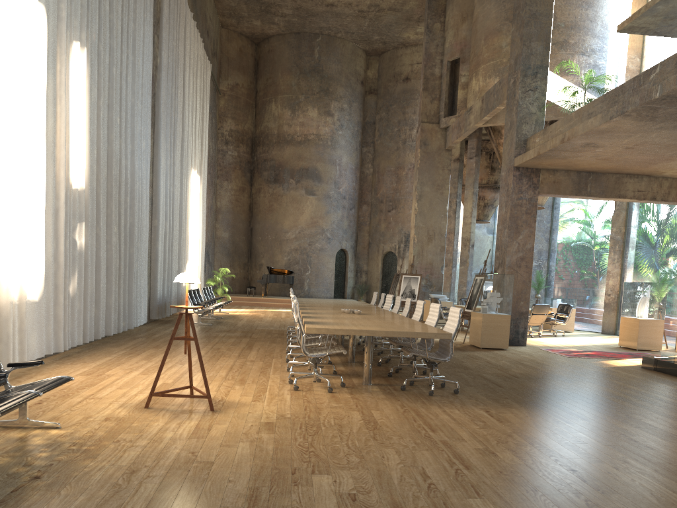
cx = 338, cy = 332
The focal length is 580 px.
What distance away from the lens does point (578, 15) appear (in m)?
14.9

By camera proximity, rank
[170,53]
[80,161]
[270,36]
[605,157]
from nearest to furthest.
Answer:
[80,161] < [605,157] < [170,53] < [270,36]

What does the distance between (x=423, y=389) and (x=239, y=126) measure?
71.0 ft

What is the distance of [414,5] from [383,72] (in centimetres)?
485

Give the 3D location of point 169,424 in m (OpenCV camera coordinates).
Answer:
(-1.42, 0.78, 4.89)

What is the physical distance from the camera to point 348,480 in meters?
3.77

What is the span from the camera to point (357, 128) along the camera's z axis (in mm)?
26306

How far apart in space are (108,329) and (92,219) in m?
2.00

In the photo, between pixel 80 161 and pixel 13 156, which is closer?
pixel 13 156

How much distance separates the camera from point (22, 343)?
22.6 feet

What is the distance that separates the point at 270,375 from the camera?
7538mm

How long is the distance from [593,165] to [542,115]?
61.7 inches

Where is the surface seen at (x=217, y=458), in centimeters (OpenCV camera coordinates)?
(-85, 88, 409)

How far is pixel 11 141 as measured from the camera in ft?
20.8

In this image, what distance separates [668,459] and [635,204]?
30.3 meters

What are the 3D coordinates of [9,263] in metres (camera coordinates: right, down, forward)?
(-3.63, -0.76, 6.42)

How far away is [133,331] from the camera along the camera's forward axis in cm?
1183

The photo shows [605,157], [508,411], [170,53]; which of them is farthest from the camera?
[170,53]

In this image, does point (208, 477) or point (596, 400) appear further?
point (596, 400)

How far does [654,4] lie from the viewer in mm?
9832

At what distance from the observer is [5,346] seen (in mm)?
6465

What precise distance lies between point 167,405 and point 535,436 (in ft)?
11.2

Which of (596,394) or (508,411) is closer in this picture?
(508,411)
